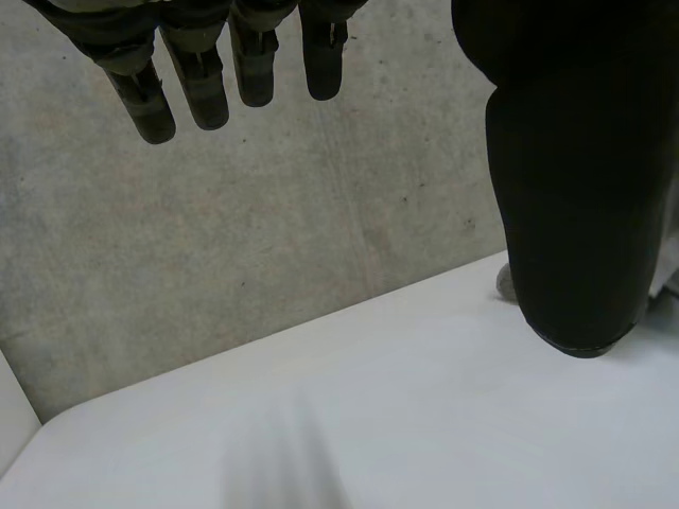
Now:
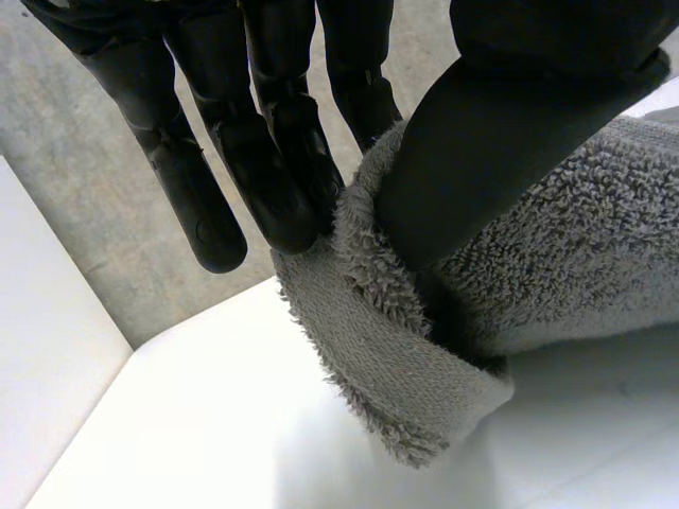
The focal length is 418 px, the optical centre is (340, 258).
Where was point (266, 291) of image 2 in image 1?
[189, 381]
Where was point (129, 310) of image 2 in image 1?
[44, 381]
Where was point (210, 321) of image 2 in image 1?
[126, 409]
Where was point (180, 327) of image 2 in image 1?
[96, 405]
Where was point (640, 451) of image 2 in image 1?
out of view
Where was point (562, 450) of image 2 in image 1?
out of view
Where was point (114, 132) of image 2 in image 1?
[57, 208]
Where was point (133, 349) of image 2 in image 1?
[41, 422]
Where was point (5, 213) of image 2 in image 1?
out of view
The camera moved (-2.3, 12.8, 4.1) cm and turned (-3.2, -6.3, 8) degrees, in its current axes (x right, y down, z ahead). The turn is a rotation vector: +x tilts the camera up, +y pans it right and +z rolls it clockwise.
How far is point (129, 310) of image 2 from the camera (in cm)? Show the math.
Same point in image 1: (44, 381)
Lens distortion: small
With the camera's turn undone = (44, 381) rotated by (3.2, 6.3, -8) degrees = (129, 383)
Disparity in y = 383 - 310 = 73 px
Pixels from centre = 383 - 258 = 125 px
Depth = (focal length × move down - pixels from centre × move ahead) / disparity = (418 × 12.8 - 125 × 4.1) / 73 = (5350.4 - 512.5) / 73 = 4837.9 / 73 = 66.3 cm
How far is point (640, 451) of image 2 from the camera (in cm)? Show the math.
Same point in image 1: out of view, so can't triangulate
Depth ≈ 15.7 cm
